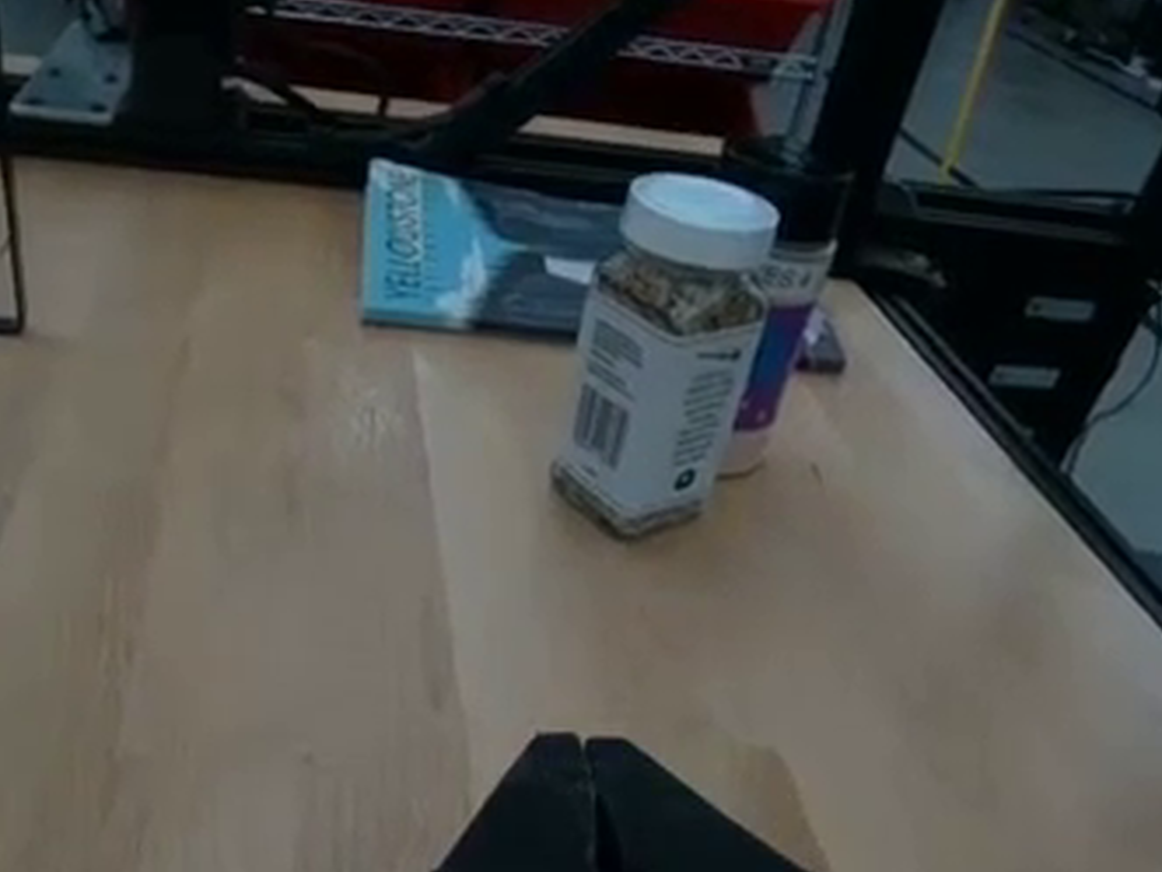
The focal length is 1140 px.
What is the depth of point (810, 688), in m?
0.332
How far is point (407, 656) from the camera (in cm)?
31.7
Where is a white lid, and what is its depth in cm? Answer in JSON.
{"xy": [705, 222], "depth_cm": 32.0}
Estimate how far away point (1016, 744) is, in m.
0.326
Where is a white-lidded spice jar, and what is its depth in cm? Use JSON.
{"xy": [673, 306], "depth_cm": 33.2}
